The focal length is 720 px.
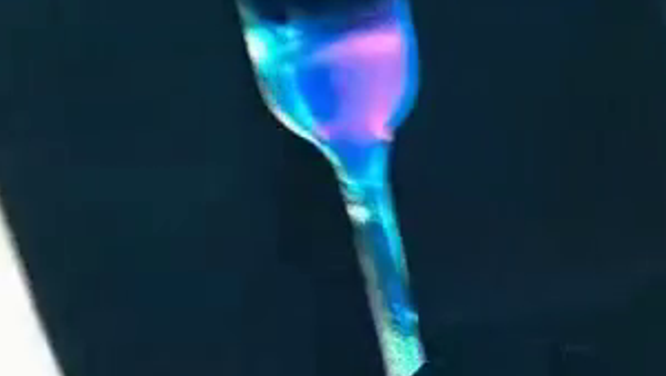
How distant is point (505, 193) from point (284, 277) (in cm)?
4.1

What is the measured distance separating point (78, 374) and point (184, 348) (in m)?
0.019

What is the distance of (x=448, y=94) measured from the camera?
0.120 m

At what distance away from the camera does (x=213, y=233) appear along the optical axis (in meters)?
0.124

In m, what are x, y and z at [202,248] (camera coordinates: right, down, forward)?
(-0.022, 0.011, 0.125)

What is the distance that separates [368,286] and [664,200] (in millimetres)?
56

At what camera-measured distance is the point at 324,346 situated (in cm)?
12.6

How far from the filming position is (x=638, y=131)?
121 mm

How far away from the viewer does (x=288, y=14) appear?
10.9cm

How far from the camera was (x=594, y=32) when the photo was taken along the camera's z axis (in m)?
0.119

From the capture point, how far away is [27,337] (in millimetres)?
130

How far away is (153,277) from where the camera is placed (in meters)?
0.126

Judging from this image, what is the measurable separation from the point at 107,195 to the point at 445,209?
0.057 m

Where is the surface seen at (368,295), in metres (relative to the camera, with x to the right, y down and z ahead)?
(0.006, 0.019, 0.124)

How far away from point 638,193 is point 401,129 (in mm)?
44

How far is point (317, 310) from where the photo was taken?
12.5 centimetres

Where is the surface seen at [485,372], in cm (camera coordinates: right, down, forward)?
(2.8, 3.4, 12.8)

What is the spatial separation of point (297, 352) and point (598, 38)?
0.075 metres
